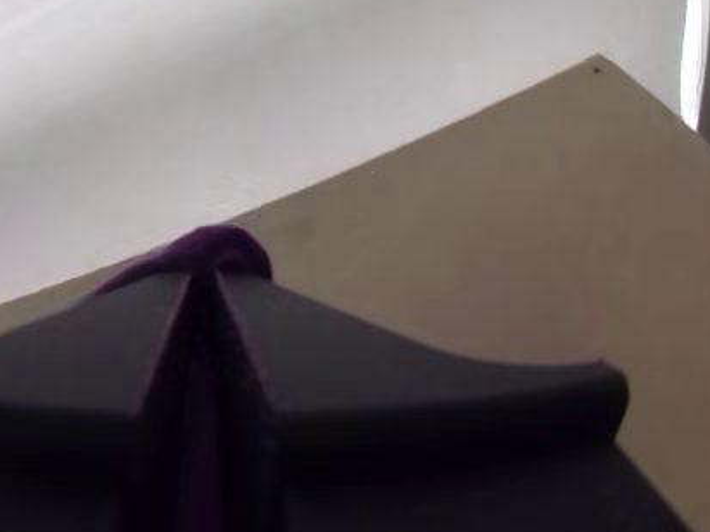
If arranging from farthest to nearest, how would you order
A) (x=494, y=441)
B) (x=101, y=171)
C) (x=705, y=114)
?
(x=705, y=114)
(x=101, y=171)
(x=494, y=441)

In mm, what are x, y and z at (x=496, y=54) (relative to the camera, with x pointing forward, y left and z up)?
(544, -145, 196)

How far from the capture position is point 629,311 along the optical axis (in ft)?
1.124

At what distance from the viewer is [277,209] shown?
0.476 metres

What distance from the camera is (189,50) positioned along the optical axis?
1.413ft

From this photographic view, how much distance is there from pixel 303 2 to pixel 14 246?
1.159 ft

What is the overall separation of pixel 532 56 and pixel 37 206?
505 millimetres

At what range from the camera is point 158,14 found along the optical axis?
1.313ft

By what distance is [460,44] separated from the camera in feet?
1.704

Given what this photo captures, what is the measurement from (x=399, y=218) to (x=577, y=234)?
13.2 centimetres

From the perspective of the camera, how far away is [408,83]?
20.82 inches

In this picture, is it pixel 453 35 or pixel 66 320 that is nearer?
pixel 66 320

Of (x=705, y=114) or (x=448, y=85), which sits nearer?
(x=448, y=85)

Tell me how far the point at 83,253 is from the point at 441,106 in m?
0.376

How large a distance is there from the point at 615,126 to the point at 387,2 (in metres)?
0.218

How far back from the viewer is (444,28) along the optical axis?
502 millimetres

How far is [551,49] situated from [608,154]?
201 millimetres

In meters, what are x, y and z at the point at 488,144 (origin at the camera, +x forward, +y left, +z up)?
(0.460, -0.108, 0.091)

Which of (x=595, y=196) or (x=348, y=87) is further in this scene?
(x=348, y=87)

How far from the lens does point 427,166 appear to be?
1.520 ft

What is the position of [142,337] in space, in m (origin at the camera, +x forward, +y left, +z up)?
(0.064, 0.023, -0.009)

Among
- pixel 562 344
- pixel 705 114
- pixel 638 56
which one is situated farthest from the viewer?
pixel 705 114

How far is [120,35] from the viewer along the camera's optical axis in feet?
1.316
